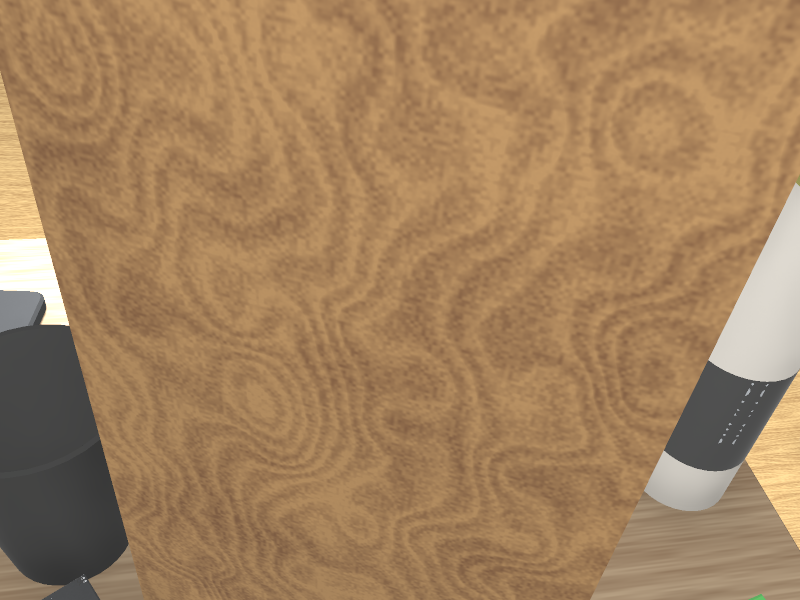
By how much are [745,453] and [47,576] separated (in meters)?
0.379

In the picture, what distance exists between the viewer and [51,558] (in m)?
0.381

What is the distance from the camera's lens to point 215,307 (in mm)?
223

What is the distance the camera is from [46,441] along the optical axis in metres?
0.424

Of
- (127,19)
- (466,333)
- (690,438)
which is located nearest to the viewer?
(127,19)

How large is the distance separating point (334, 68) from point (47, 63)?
0.238 feet

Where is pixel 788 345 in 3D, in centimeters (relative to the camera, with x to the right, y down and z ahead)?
(18.8, 2.2, 38.0)

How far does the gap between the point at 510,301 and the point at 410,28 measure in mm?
70

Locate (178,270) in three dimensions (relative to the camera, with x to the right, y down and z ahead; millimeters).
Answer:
(-61, -8, 218)

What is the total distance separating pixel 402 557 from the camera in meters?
0.279

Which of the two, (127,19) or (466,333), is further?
(466,333)

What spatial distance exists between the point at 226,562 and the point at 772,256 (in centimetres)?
28.1

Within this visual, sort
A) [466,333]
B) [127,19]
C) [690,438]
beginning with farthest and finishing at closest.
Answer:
[690,438] → [466,333] → [127,19]

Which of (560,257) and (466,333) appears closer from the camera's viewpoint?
(560,257)

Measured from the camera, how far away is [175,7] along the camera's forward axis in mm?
167

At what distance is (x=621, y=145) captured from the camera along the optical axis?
0.520 ft

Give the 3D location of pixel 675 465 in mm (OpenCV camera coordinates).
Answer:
(158, 95, 452)

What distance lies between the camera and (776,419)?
1.569m

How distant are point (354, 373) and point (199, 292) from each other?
0.049 m

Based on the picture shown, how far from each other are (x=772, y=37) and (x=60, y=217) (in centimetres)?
18.0

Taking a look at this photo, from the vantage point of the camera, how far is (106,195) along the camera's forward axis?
8.16 inches

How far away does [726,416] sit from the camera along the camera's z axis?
0.415m
